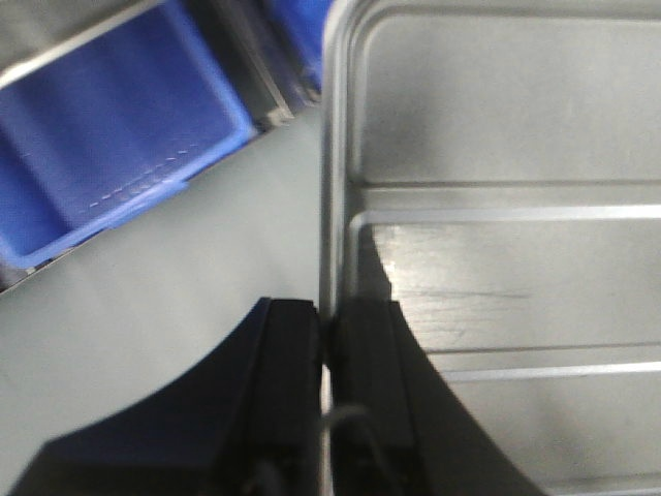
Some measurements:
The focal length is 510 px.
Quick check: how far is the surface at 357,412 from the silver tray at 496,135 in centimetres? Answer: ~7.6 cm
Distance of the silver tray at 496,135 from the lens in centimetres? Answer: 12.1 cm from the camera.
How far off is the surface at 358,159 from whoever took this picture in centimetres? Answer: 11.9 cm.
